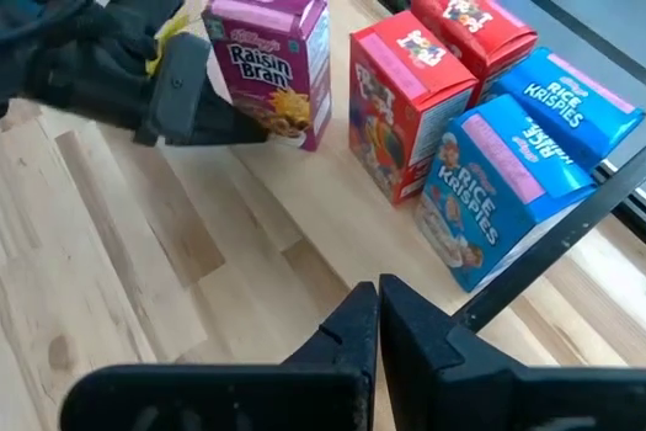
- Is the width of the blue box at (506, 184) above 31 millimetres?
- Yes.
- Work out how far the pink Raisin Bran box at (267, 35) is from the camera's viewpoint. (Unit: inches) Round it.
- Maybe 10 inches.
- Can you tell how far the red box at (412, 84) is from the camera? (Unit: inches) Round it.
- Roughly 9 inches from the viewpoint.
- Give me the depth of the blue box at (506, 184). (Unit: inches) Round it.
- About 8 inches from the camera.
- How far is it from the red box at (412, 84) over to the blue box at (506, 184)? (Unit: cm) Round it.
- Roughly 8 centimetres in a straight line.
